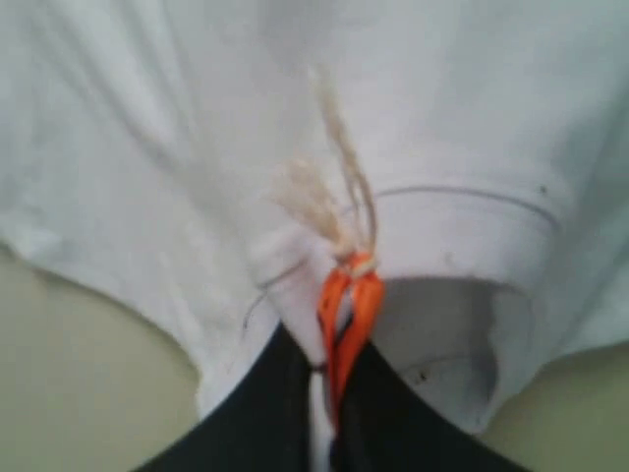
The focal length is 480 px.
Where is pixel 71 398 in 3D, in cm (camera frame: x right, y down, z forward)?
(-13.4, 10.2, 27.2)

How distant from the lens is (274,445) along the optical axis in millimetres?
64

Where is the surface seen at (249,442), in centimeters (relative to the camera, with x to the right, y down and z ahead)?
(-0.8, 3.0, 6.5)

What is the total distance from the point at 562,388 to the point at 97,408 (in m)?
0.232

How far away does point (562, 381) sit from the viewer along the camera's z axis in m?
0.192

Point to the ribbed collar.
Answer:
[472, 231]

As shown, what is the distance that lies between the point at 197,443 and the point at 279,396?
0.016 meters

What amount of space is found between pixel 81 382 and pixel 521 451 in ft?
0.728

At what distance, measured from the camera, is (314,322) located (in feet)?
0.345

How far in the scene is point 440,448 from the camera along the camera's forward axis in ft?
0.204

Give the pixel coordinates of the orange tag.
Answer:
[346, 315]

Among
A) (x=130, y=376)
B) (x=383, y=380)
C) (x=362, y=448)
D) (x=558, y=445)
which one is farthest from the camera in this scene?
(x=130, y=376)

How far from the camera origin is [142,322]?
240 mm

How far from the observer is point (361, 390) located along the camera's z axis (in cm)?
7.9

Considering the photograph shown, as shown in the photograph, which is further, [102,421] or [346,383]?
[102,421]

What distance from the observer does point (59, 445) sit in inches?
11.20

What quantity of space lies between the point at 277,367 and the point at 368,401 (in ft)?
0.062

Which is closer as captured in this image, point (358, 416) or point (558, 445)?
point (358, 416)

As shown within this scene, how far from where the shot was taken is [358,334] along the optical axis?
3.87 inches
